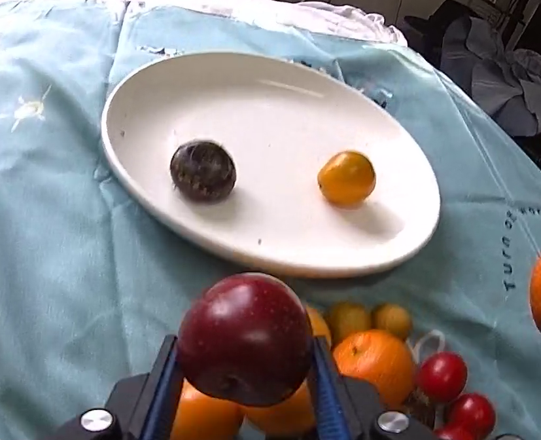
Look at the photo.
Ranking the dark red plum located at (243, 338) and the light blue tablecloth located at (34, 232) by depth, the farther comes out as the light blue tablecloth.
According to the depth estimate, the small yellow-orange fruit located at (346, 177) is 0.272 m from the camera.
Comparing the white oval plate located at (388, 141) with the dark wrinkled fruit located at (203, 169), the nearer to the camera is the dark wrinkled fruit.
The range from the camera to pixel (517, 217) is 0.345 m.
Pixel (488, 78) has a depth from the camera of 0.965 m.
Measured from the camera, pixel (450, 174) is 0.357 m away.
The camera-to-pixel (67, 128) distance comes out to 0.263 m.
